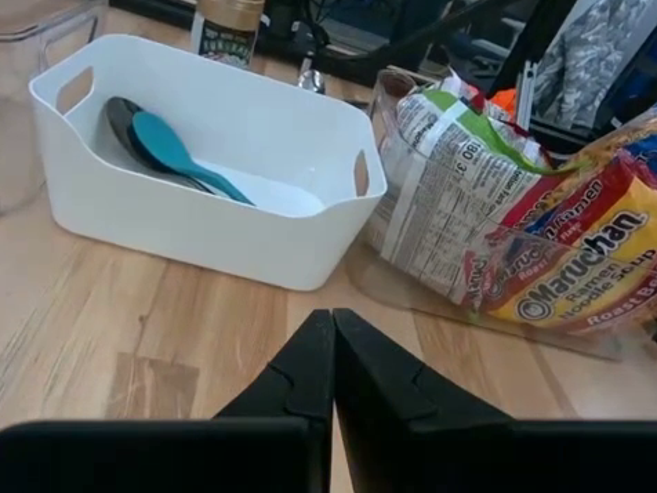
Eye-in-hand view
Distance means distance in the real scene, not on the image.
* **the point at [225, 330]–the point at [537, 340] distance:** 23.2 centimeters
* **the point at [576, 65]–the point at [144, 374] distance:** 244.8 centimeters
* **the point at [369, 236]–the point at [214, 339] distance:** 13.9 centimeters
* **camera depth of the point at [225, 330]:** 25.3 centimeters
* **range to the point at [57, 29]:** 23.1 centimeters
